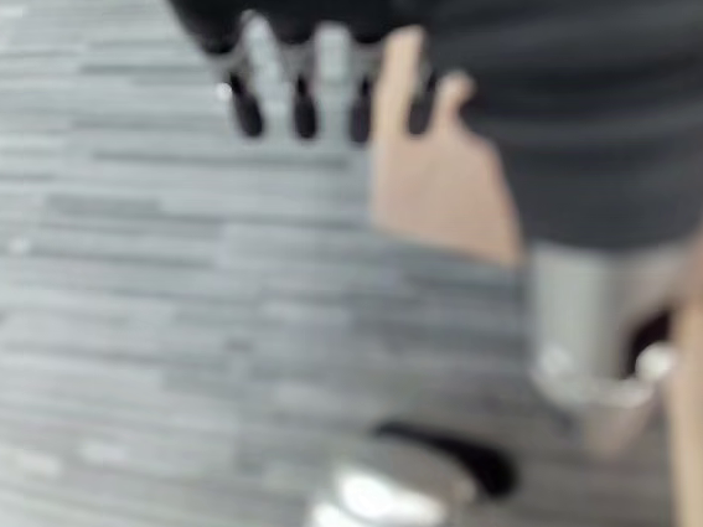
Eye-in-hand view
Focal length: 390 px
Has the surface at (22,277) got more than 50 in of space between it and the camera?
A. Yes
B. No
B

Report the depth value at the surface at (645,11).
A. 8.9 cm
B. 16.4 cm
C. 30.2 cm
A

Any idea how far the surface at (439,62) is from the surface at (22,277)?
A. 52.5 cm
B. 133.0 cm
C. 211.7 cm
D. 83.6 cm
D

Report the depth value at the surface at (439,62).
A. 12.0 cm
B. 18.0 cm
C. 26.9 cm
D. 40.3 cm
A

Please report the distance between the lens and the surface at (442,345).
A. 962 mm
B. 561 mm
B

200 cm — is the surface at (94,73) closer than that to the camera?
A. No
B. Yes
B

